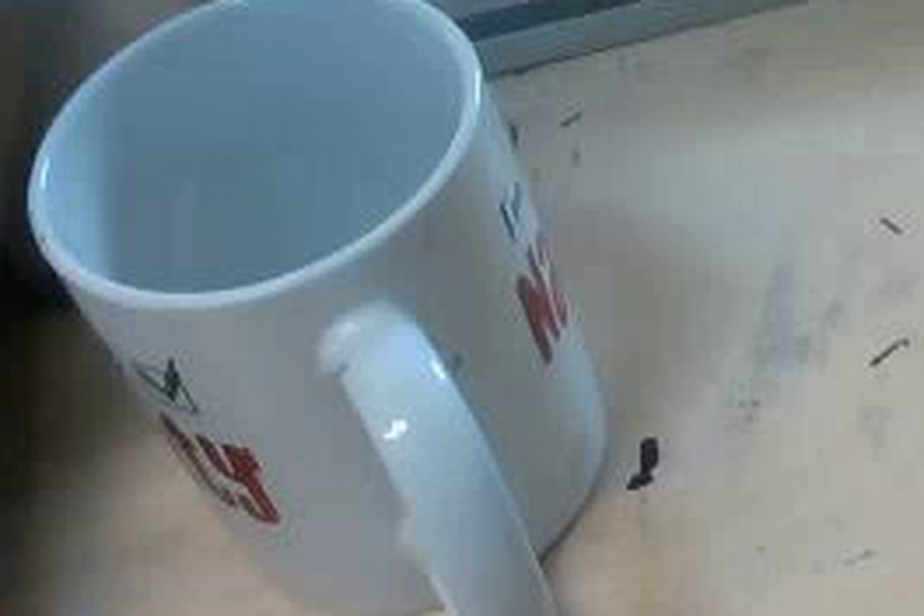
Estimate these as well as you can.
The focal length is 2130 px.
> Would the mug have to shift to the right or to the left to be centred horizontally in the shot?
1) right 2) left
1) right
> Robot gripper fingers open to 4 centimeters: is the mug narrow enough to fit between them?
1) No 2) Yes
1) No
